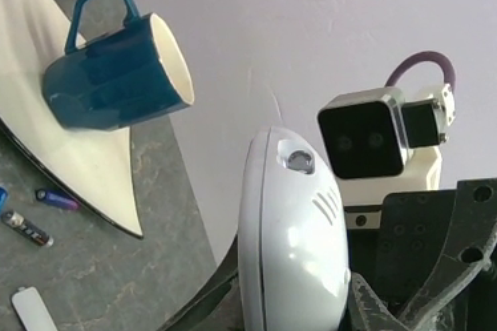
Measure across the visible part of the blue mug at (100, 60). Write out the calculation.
Real size ≈ 12.0 cm
Endpoints: (41, 83), (171, 34)
Apparent size = √((171 − 41)² + (83 − 34)²) = 139 px
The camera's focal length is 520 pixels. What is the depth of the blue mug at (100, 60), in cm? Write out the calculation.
Distance = focal length × real size ÷ apparent size = 520 × 12.0 ÷ 139 = 44.9 cm
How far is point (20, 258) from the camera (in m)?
0.362
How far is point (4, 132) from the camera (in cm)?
35.7
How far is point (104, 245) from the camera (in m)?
0.485
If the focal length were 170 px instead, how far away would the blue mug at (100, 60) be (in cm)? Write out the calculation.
Distance = focal length × real size ÷ apparent size = 170 × 12.0 ÷ 139 = 14.7 cm
